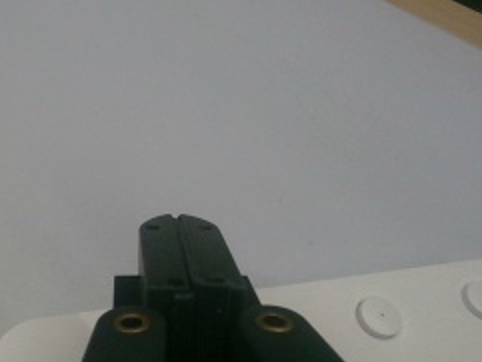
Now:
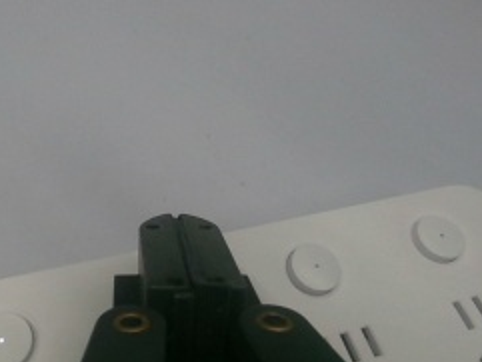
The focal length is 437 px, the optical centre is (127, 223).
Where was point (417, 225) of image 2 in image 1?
[466, 288]
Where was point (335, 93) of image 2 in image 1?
[390, 168]
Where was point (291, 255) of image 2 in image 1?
[359, 304]
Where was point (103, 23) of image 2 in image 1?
[191, 98]
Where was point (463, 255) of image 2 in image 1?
out of view
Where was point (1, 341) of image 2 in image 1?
hidden
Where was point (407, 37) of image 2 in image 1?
[456, 122]
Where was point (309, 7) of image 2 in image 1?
[367, 92]
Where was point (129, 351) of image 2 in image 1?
on the gripper
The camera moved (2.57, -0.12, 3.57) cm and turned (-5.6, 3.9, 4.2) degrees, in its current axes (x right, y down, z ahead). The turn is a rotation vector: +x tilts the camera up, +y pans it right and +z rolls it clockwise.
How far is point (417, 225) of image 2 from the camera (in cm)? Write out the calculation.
Match in image 1: (466, 288)
Lens distortion: small
Without the rotation = (466, 288) rotated by (5.6, -3.9, -4.2) degrees = (421, 220)
Shift in y = 220 - 225 = -5 px, too small to triangulate
Depth: about 12.9 cm
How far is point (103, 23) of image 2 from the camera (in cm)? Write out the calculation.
Match in image 1: (191, 98)
Lens distortion: small
Without the rotation = (191, 98) rotated by (5.6, -3.9, -4.2) degrees = (151, 48)
Shift in x = 151 - 103 = 48 px
Pixels from centre = 151 - 127 = 24 px
Depth = (focal length * move right - pixels from centre * move ahead) / shift = (437 * 2.57 - 24 * 3.57) / 48 = (1123.09 - 85.68) / 48 = 1037.41 / 48 = 21.6 cm
